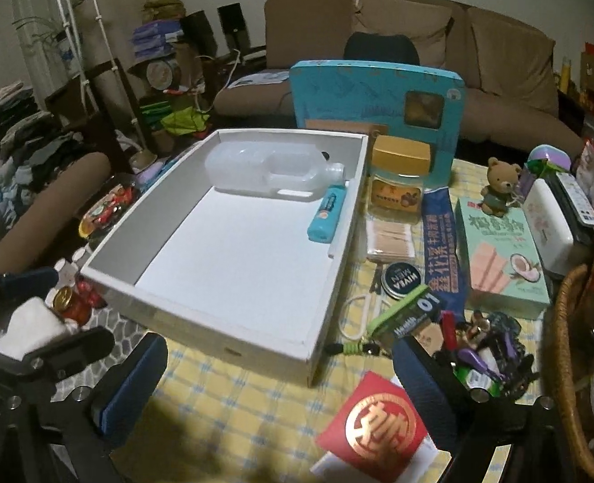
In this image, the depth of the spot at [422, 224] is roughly 17.1 in.
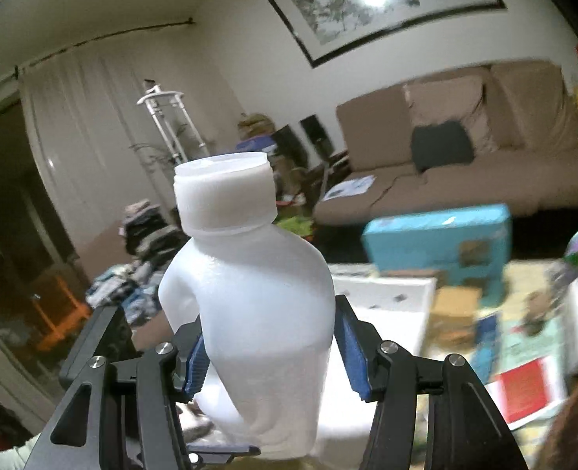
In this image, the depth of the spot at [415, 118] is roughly 45.6 in.
